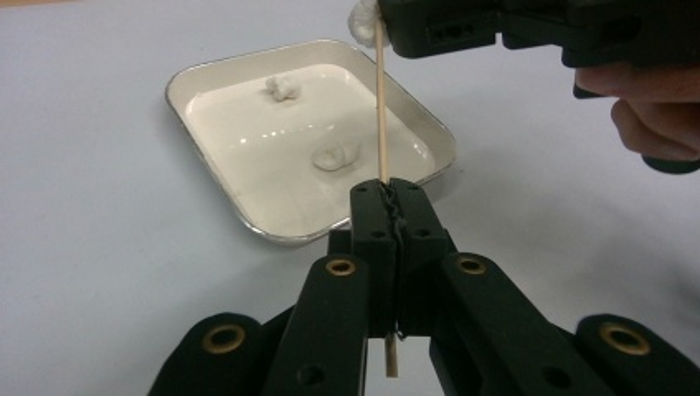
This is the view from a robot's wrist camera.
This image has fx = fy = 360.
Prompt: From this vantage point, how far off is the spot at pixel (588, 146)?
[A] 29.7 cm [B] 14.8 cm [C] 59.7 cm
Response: A

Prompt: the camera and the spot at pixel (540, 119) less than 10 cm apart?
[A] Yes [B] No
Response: B

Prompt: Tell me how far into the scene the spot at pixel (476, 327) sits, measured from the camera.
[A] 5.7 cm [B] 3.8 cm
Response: A

